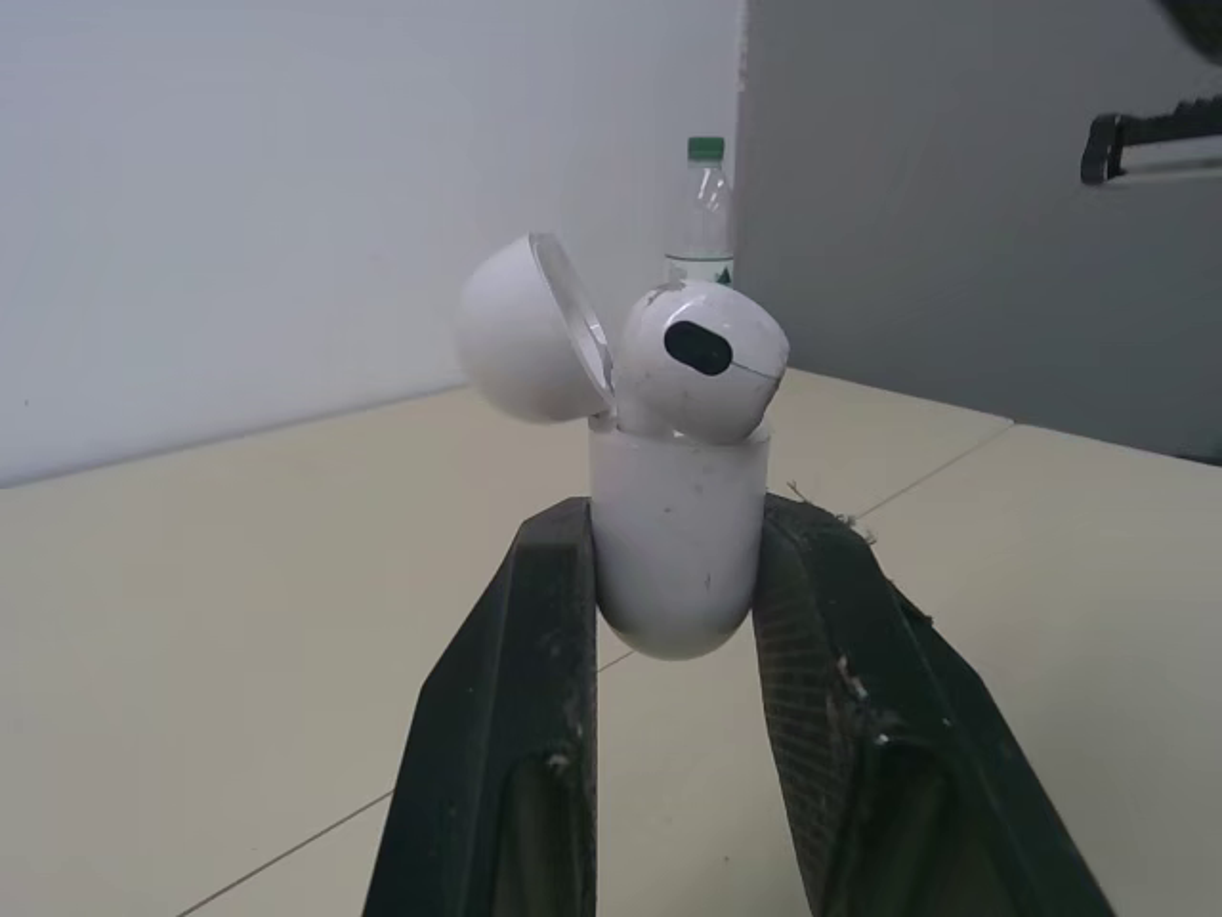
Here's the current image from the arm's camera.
(1) Could you tell me the width of the lid in cm?
Solution: 1.5 cm.
(2) i need the depth for the lid
I need it in cm.
Solution: 7.7 cm.
